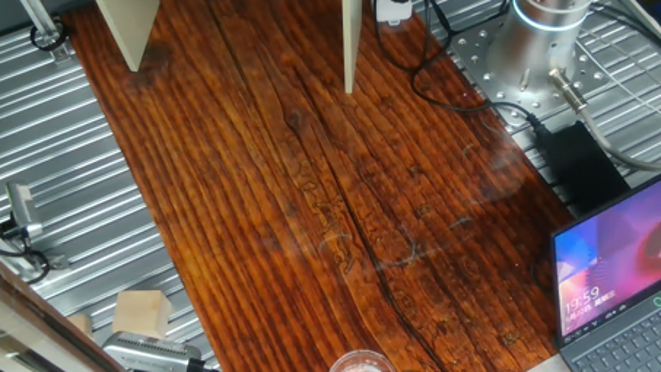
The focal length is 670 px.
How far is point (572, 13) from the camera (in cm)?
105.1
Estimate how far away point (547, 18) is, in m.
1.059
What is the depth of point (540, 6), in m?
1.045
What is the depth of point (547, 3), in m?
1.034
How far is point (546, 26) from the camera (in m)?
1.075
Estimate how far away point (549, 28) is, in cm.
107.6
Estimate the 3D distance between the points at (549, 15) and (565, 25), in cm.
3.8
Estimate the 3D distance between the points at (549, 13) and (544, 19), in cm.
1.5
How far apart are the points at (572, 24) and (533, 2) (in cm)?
8.0
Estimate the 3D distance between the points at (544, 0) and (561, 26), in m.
0.064
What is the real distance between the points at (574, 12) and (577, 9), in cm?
0.6
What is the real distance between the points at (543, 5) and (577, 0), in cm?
5.0
